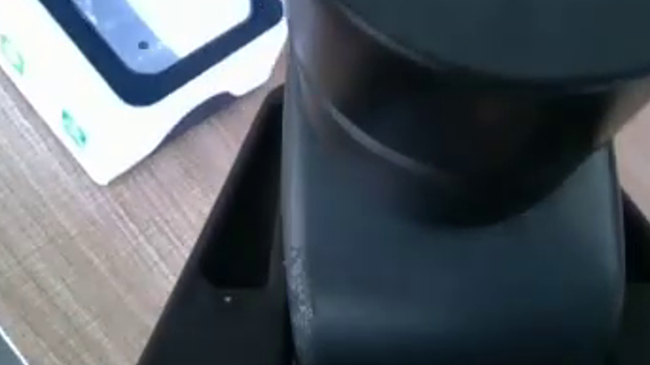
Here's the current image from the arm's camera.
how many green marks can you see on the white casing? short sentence There are two green marks visible on the white casing.
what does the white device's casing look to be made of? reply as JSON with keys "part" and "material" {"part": "white device casing", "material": "plastic"}
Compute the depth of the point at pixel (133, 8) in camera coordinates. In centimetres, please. 26.4
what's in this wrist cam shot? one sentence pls A large, dark, rounded piece of hardware fills the right side of the view, with a white device with a dark-framed panel on a wood-grain surface at the upper left.
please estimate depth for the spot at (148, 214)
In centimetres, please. 30.4
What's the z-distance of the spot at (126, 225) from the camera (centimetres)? 29.9
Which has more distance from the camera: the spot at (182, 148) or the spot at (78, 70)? spot at (182, 148)
